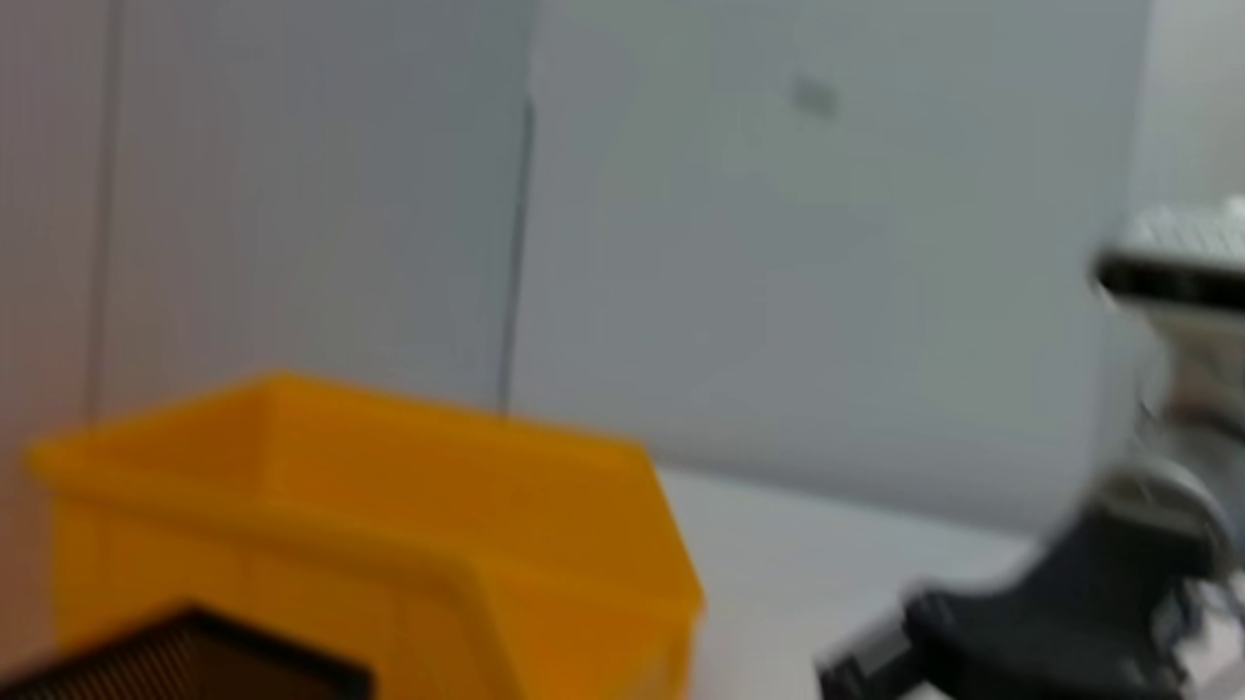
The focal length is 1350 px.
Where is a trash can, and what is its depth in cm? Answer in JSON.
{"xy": [379, 546], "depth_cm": 44.1}
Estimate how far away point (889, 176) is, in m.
0.899
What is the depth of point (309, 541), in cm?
45.3
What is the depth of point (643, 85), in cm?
93.2
